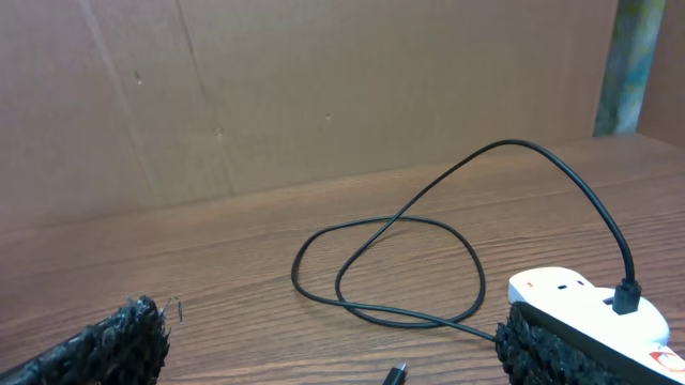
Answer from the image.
**Estimate the straight-line distance from the gripper tips to the black plug at pixel 628,290. [centimetres] A rough figure will do.**
I estimate 14 cm.

